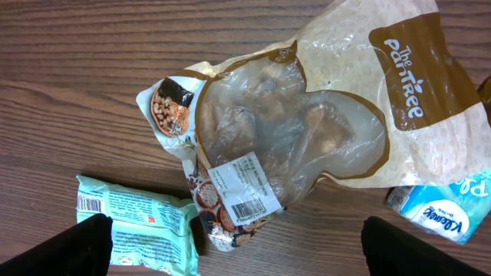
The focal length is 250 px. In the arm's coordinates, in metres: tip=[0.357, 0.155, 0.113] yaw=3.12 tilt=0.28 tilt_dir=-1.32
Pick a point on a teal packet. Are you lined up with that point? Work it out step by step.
Teal packet: at (150, 215)
Going straight down, the gripper lands at: (252, 169)
Offset right in the image ≈ -0.086 m
Offset up in the image ≈ -0.048 m
Image right, in the arm's axes = (cos(yaw), sin(yaw)) = (cos(3.12), sin(3.12)) = (-1.000, 0.022)
Image up, in the arm's axes = (-sin(yaw), cos(yaw)) = (-0.022, -1.000)
Move = offset right × image right + offset up × image up = -0.086 × (-1.000, 0.022) + (-0.048) × (-0.022, -1.000) = (0.087, 0.046) m
Goal = tip + move = (0.357, 0.155) + (0.087, 0.046) = (0.444, 0.201) m
Length of the move = √(0.087² + 0.046²) = 0.098 m
Lined up (within 0.02 m)? 0.098 ≥ 0.02, so no
